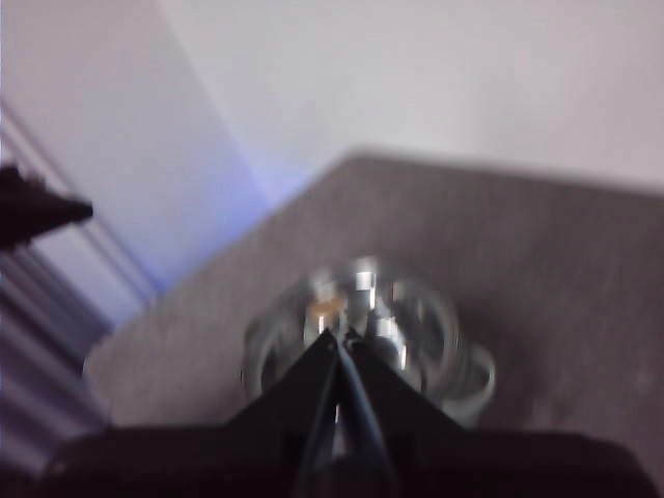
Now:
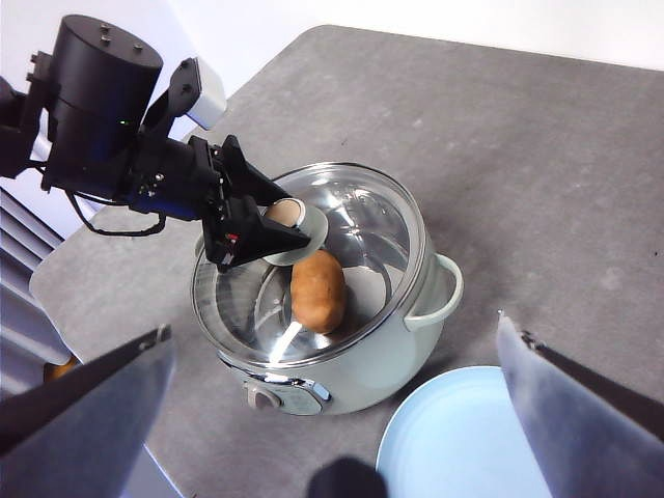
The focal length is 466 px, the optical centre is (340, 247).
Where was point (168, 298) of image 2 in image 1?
[213, 387]
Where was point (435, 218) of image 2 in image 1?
[467, 317]
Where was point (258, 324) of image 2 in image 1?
hidden
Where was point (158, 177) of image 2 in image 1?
moved
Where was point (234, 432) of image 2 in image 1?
out of view
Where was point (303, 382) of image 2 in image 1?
hidden
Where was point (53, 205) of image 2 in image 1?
[106, 301]
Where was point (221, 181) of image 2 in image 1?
moved
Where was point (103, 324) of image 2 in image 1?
[150, 410]
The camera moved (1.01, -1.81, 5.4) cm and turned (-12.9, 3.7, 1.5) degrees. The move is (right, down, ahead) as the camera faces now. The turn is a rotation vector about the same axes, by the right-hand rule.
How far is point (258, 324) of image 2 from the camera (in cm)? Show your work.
Same point in image 1: hidden, so can't triangulate
Depth by eye: about 51.4 cm
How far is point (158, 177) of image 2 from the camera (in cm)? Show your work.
Same point in image 1: it moved, so can't triangulate
Depth by eye: about 33.7 cm
